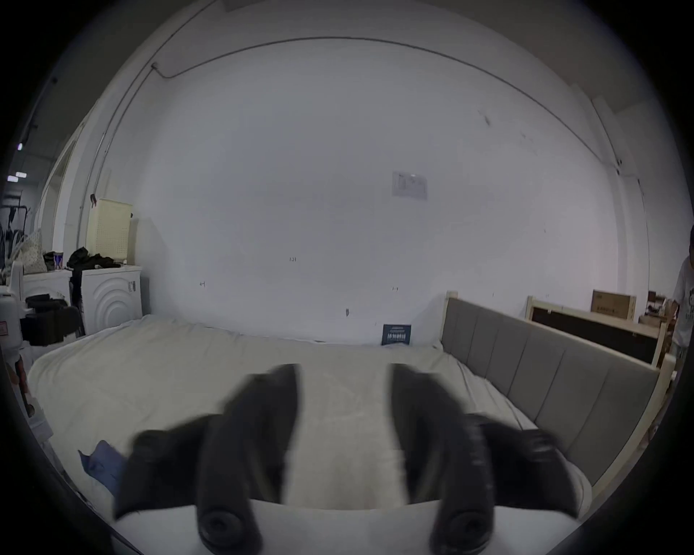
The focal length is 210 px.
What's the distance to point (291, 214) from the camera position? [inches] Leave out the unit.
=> 45.3
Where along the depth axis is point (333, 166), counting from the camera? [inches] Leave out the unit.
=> 44.7
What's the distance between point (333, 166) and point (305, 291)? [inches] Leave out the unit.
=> 30.7
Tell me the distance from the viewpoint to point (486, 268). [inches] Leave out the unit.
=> 46.8
